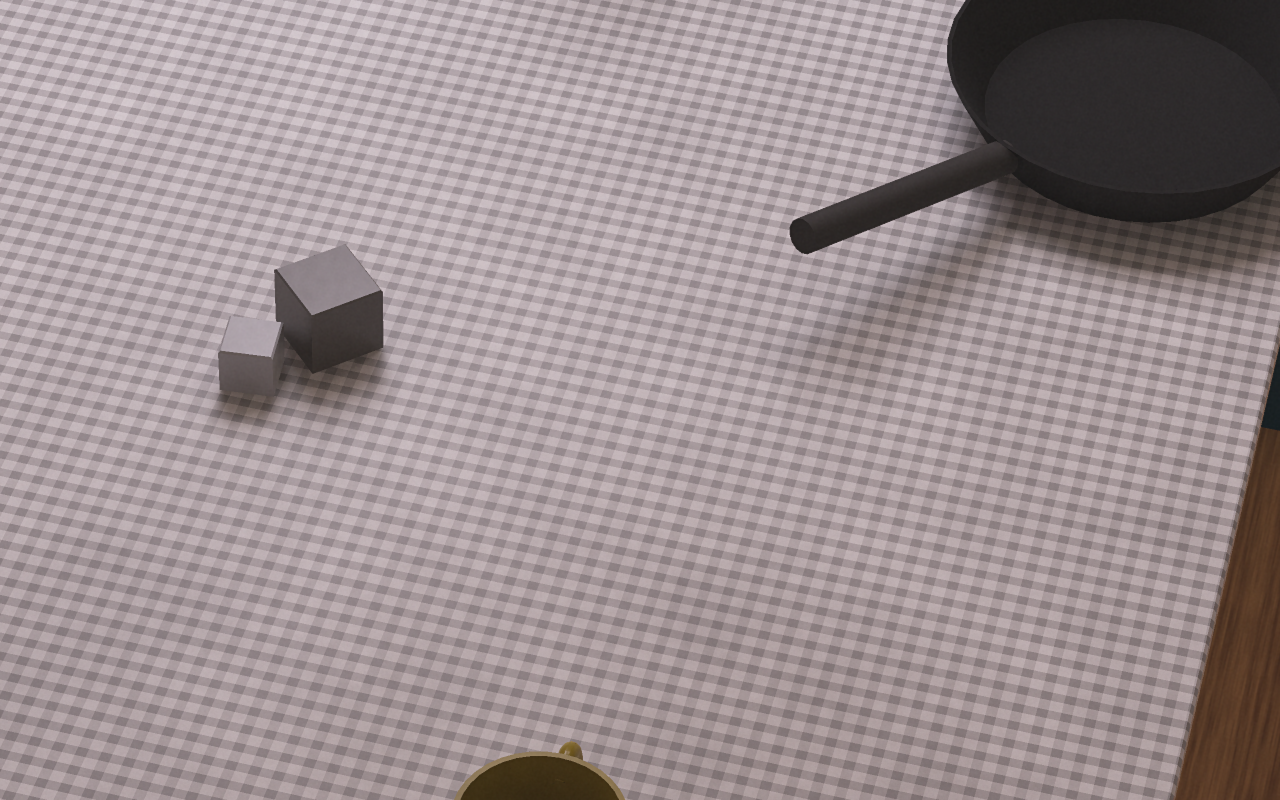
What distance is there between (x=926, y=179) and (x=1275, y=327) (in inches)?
8.86

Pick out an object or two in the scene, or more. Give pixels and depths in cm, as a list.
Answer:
- cube (329, 308): 257.3 cm

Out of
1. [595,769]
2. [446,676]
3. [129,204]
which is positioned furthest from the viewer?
[129,204]

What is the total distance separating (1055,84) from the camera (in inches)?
110.32

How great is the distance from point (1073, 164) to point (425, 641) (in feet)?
1.829

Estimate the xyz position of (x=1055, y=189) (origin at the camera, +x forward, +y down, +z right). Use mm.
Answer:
(2707, -127, 251)

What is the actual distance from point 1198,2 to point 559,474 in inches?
22.65

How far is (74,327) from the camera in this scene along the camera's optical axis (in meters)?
2.622

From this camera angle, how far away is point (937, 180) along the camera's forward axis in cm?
265.8

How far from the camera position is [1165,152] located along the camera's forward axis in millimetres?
2759

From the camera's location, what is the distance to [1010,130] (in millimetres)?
2769

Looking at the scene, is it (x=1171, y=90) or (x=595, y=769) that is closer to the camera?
(x=595, y=769)

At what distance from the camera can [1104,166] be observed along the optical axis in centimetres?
274.8

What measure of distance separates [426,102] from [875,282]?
314 millimetres

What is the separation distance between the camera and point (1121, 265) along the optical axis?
2.690 meters

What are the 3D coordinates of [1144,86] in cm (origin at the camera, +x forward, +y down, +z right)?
(280.4, -19.6, 31.6)

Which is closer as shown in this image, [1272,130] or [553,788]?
[553,788]

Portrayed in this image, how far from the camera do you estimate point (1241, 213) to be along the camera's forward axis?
2727 millimetres
